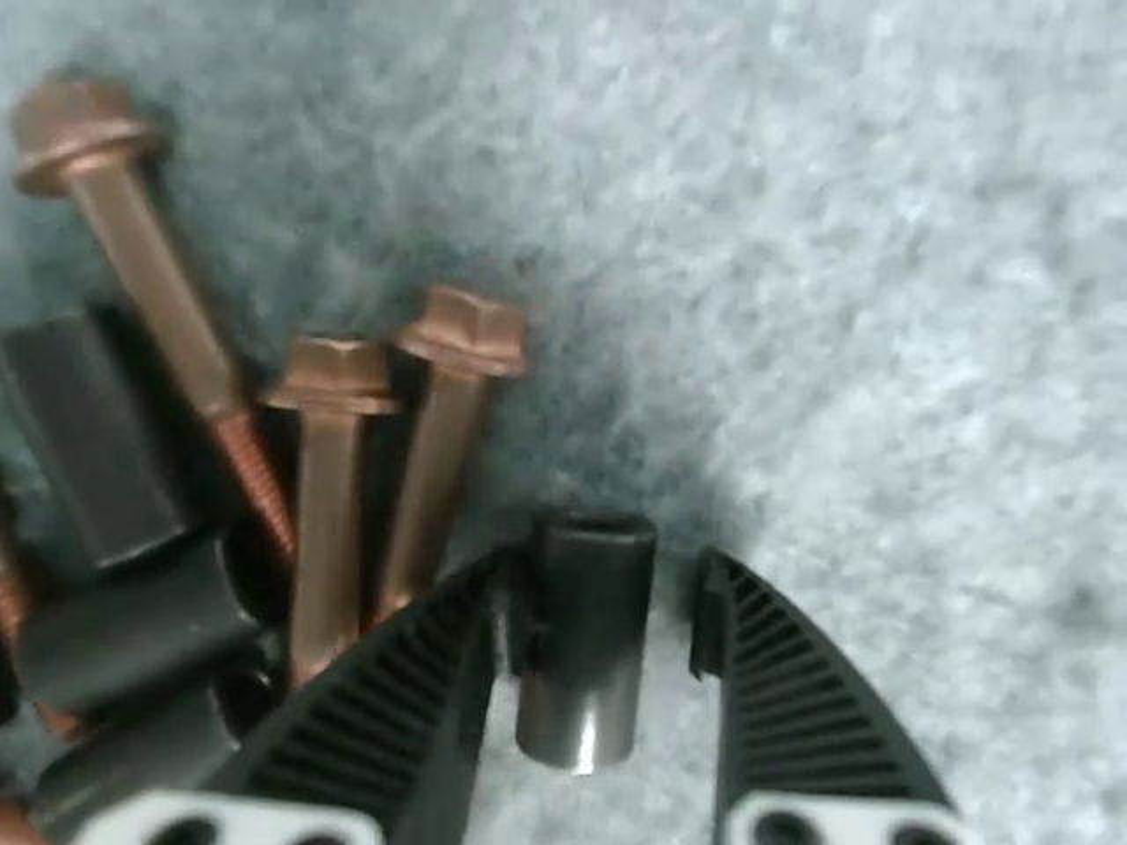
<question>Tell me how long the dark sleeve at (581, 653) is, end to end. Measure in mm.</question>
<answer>35 millimeters</answer>
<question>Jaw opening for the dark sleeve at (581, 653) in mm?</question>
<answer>15 millimeters</answer>
